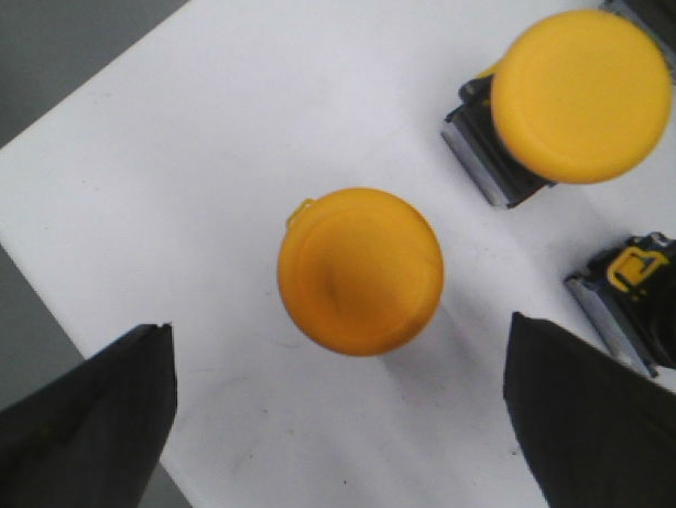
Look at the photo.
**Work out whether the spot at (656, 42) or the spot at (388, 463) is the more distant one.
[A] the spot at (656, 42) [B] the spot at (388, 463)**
B

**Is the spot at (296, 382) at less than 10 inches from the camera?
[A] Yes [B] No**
A

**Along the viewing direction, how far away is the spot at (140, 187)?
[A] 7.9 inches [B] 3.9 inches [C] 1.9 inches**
A

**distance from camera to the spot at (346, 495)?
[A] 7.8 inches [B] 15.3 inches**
A

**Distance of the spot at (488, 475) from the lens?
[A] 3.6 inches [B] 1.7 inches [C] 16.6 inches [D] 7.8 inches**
D

